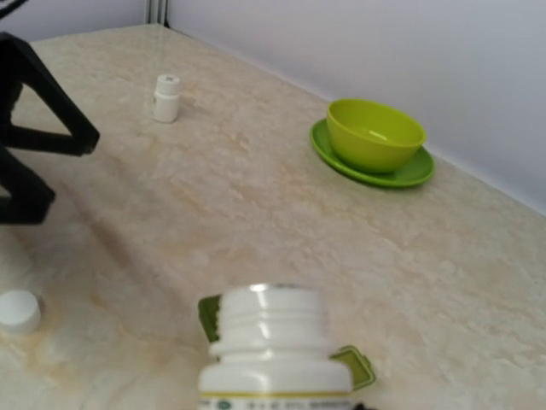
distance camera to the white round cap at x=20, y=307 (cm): 24.6
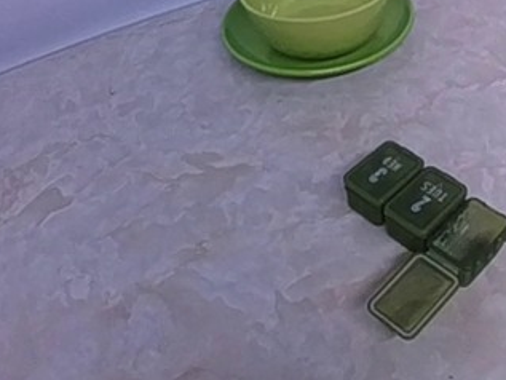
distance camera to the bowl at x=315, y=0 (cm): 44.0
